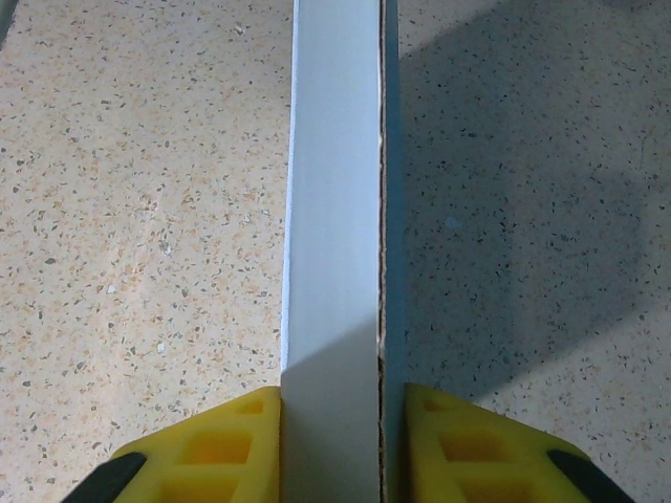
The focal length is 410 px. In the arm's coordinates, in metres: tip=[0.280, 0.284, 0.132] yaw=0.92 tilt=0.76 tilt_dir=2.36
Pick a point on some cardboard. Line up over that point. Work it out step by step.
Cardboard: pixel (343, 334)
Spot straight below the gripper: (343, 408)
Error right in the picture ≈ -0.002 m
Error up in the picture ≈ 0.015 m
Picture right, in the arm's axes = (cos(yaw), sin(yaw)) = (cos(0.92), sin(0.92)) = (0.606, 0.796)
Picture up, in the arm's axes = (-sin(yaw), cos(yaw)) = (-0.796, 0.606)
Move = error right × picture right + error up × picture up = -0.002 × (0.606, 0.796) + 0.015 × (-0.796, 0.606) = (-0.013, 0.007) m
New position = tip + move = (0.280, 0.284) + (-0.013, 0.007) = (0.267, 0.291) m
Distance to move = √((-0.013)² + 0.007²) = 0.015 m
Already lined up (within 0.02 m)? 0.015 < 0.02, so yes
